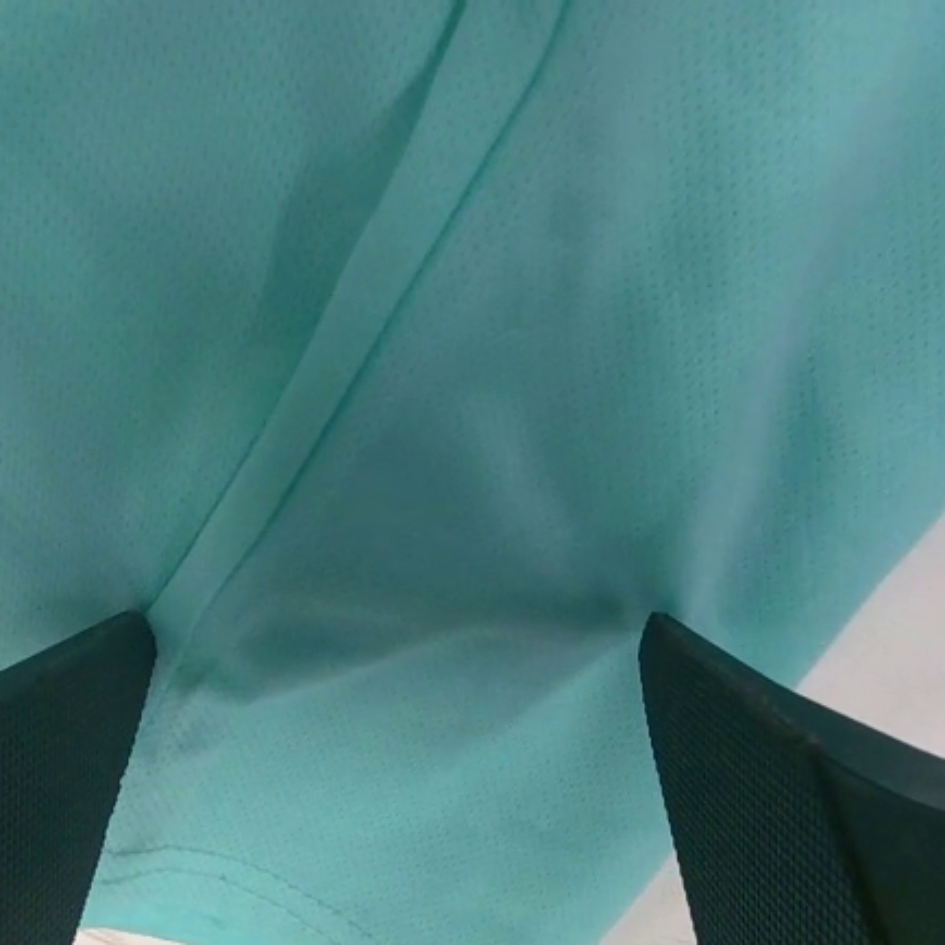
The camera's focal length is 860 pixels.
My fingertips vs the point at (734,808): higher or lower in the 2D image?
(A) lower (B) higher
(B)
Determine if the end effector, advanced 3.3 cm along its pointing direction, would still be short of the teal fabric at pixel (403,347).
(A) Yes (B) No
(B)
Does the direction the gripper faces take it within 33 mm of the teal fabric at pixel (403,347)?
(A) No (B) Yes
(A)
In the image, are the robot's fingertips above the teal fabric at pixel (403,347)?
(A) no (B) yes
(A)
